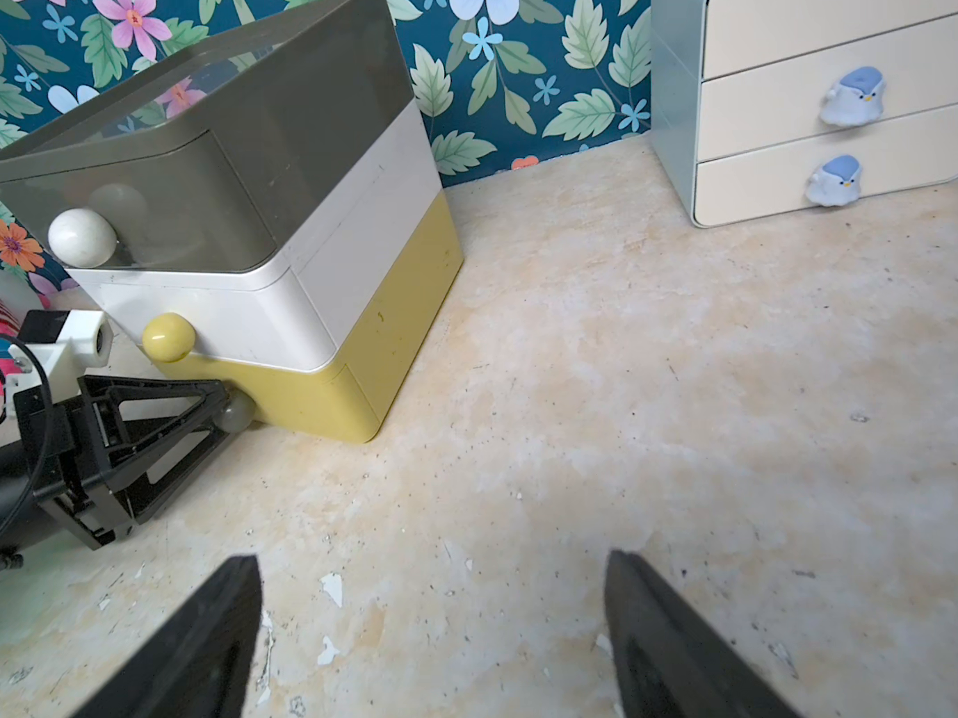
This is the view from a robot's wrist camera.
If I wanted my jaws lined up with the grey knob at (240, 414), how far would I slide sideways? Probably 12.6 cm to the left.
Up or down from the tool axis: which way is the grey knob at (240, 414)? The gripper should go down.
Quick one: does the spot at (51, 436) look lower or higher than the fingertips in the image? The spot at (51, 436) is higher in the image.
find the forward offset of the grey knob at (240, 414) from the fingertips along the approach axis 19.7 cm in the pointing direction.
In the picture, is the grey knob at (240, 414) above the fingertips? Yes.
